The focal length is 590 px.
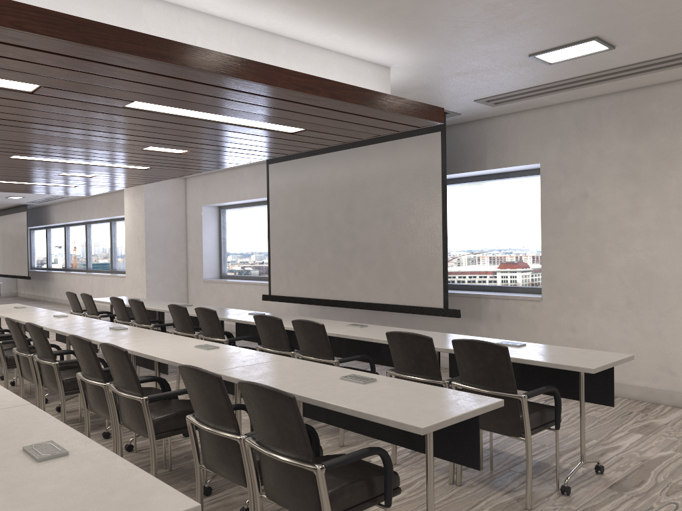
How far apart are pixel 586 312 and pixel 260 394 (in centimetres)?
453

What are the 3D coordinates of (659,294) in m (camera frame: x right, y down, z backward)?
(2.93, 0.36, -5.42)

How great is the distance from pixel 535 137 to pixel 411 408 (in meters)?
4.58

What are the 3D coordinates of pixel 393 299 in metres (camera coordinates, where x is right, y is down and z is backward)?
(0.62, 0.52, -6.95)

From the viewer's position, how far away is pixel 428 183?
257 inches

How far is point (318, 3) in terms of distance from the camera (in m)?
3.51

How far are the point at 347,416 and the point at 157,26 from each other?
2.49 m

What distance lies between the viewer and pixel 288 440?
7.62 feet

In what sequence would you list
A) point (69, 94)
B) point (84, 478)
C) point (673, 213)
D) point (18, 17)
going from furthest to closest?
point (673, 213)
point (69, 94)
point (18, 17)
point (84, 478)

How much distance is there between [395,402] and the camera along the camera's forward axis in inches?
103

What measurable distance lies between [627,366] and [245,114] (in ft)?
13.9

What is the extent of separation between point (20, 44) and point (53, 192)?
7541 mm

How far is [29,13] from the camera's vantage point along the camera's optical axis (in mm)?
2652

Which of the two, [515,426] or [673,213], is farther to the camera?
[673,213]

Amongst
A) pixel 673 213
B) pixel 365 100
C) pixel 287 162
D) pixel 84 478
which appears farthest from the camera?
pixel 287 162

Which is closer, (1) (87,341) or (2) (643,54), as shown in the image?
(1) (87,341)

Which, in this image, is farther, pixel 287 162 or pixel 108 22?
pixel 287 162

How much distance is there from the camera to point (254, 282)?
10086 millimetres

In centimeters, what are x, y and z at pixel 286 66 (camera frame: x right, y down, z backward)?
(-37, -130, -405)

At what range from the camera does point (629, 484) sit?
3.61 meters

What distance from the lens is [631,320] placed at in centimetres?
560

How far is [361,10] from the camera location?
11.9 feet

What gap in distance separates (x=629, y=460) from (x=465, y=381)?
145 cm
